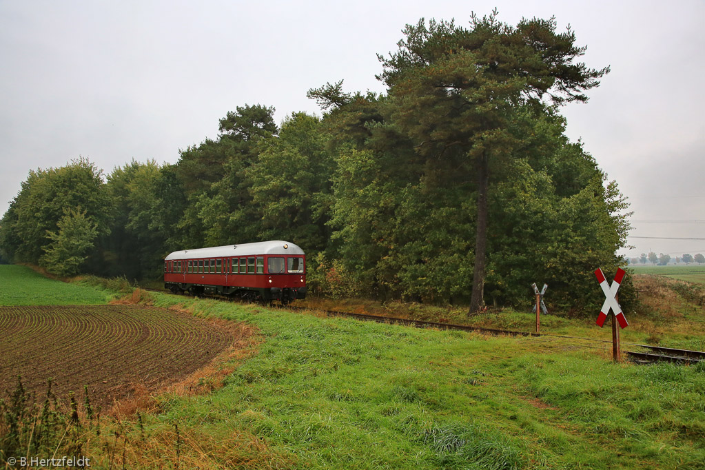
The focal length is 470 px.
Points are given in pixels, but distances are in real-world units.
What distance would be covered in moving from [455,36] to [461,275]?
10.4 m

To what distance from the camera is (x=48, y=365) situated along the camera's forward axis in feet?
34.5

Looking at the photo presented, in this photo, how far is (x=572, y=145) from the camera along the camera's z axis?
3042 cm

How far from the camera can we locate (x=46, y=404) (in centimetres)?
427

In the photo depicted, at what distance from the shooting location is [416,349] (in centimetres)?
1090

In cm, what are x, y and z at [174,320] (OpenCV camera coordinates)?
(-717, 343, 1888)

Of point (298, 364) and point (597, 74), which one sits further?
point (597, 74)

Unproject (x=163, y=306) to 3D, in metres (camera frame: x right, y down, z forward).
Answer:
(-10.28, 3.88, 25.48)

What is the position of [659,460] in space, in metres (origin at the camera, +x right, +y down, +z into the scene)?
(3.13, 2.30, 4.78)

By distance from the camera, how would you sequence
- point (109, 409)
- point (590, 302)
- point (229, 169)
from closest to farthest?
1. point (109, 409)
2. point (590, 302)
3. point (229, 169)

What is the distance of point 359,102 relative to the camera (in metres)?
25.2

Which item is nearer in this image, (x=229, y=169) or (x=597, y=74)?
(x=597, y=74)

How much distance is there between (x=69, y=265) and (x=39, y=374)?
145 ft

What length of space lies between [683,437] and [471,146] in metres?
15.7

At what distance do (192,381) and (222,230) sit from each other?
3280cm

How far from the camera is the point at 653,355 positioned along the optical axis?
9414mm

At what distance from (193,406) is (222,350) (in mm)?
5550

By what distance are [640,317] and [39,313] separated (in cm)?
2565

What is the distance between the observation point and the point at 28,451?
3.85 m

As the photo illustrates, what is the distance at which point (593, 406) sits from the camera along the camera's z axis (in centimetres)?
631

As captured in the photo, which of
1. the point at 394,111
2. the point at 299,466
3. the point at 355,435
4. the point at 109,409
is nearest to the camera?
the point at 299,466

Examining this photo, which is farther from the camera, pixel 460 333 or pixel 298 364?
pixel 460 333

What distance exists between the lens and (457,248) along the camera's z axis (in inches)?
818
